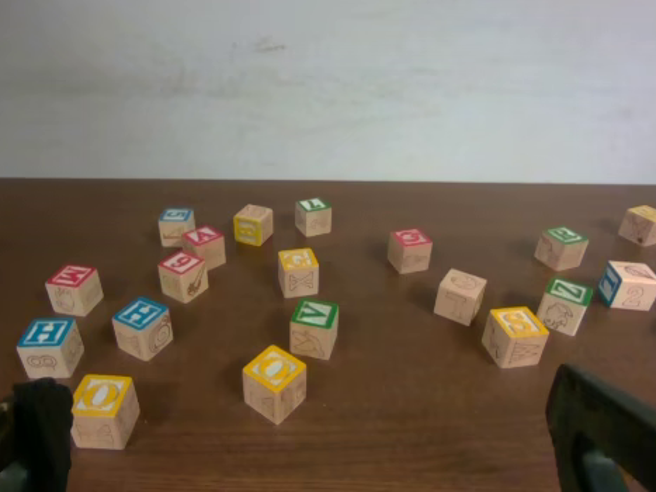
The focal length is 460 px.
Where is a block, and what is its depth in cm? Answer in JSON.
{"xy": [274, 374], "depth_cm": 28.6}
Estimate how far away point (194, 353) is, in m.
0.35
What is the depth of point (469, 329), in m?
0.37
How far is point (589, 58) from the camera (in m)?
0.55
